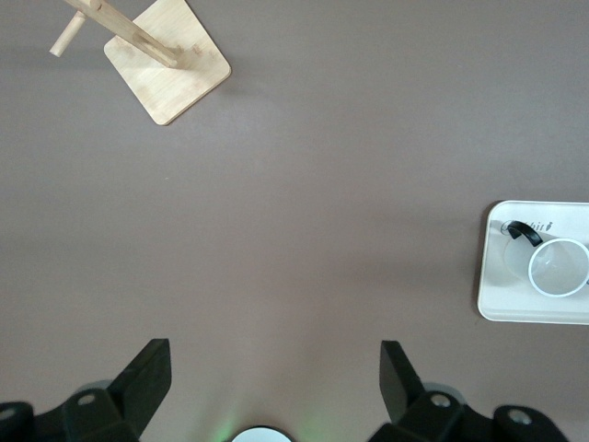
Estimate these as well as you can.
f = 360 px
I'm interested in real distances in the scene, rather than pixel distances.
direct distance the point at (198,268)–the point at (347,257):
27.5 centimetres
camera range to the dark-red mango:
dark-red mango not visible
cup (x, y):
(559,267)
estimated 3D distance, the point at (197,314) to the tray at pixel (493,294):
54.8 centimetres
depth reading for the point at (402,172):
61.6 centimetres
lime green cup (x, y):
not visible
